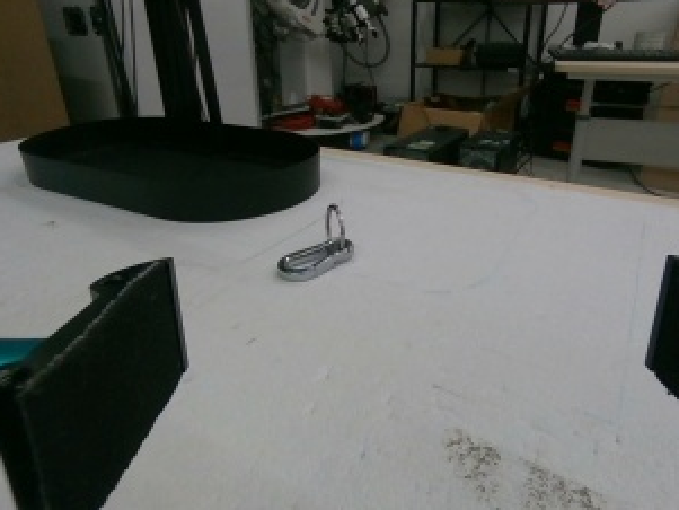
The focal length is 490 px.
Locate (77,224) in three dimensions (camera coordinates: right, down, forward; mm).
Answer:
(-183, -21, 352)

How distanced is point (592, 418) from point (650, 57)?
1406mm

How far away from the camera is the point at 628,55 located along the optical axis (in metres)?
1.257

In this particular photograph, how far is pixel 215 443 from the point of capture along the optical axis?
0.169 m

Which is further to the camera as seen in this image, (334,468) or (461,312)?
(461,312)

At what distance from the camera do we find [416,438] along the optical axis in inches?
6.49

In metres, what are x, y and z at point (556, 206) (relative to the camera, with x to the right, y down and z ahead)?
(0.158, -0.035, 0.349)

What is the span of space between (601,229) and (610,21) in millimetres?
2860

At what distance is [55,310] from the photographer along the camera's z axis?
250 mm

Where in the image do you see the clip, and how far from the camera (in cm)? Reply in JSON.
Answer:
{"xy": [319, 256], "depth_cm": 28.1}

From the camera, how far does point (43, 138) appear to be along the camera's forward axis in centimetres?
48.7

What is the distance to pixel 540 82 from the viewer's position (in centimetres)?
249.4

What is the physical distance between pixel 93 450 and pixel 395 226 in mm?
275

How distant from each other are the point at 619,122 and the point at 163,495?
1797mm

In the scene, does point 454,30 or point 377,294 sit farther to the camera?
point 454,30

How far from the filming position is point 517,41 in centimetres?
283.4

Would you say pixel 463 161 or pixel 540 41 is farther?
pixel 540 41

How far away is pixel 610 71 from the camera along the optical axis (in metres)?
1.181
